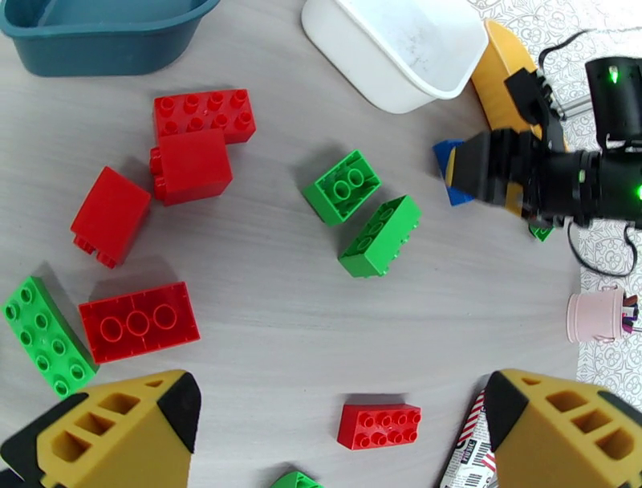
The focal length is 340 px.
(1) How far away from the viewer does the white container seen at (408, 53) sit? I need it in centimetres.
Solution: 33.4 cm
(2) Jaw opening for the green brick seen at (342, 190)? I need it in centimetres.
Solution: 3.3 cm
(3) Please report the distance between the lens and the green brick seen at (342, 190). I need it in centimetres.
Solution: 23.3 cm
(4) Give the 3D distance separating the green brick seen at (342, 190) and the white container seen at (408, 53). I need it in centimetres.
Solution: 21.8 cm
